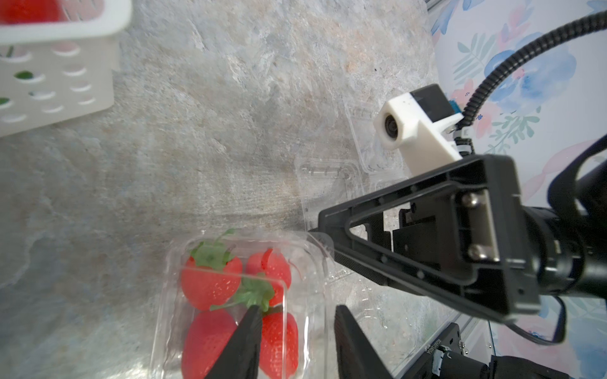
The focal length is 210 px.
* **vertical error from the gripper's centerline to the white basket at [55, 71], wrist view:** Up: 4 inches.
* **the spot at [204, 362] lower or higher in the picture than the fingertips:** Lower.
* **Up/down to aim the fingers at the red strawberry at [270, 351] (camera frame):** Down.
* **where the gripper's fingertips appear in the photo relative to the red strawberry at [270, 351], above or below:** Above.
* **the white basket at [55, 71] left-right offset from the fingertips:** Left: 4 inches.
